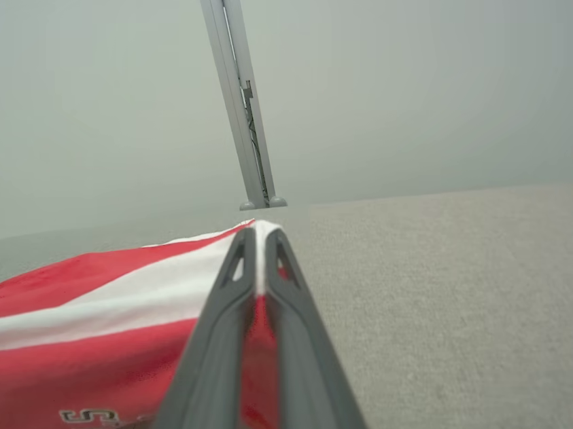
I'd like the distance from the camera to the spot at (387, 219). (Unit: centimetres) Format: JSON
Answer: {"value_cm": 38}
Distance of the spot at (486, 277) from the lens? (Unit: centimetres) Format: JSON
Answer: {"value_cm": 27}
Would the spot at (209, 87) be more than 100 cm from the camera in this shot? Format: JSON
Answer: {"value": false}
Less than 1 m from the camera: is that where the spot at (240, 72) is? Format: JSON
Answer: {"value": true}
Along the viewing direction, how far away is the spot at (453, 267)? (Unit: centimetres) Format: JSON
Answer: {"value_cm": 28}
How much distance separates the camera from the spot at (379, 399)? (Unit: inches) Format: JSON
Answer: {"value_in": 8}
